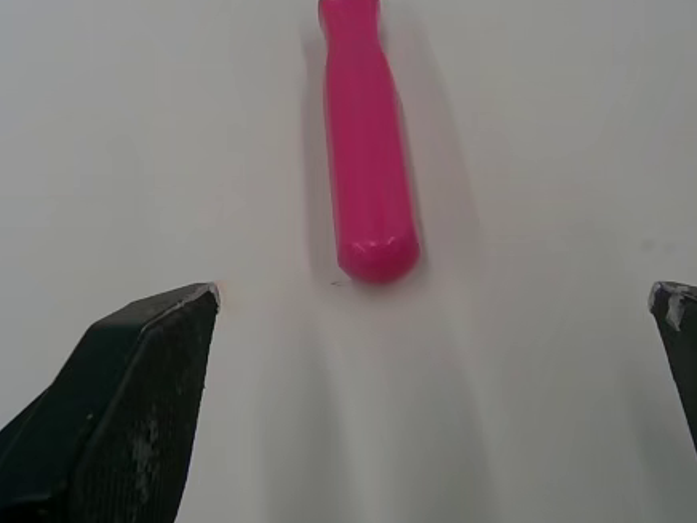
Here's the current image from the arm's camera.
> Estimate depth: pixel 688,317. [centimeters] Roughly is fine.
approximately 9 cm
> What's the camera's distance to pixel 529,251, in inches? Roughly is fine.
approximately 6 in
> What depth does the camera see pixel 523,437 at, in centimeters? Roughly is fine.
approximately 14 cm
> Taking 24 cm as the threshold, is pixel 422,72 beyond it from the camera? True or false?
false
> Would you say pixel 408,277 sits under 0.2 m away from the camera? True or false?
true
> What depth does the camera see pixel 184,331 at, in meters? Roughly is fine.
approximately 0.09 m
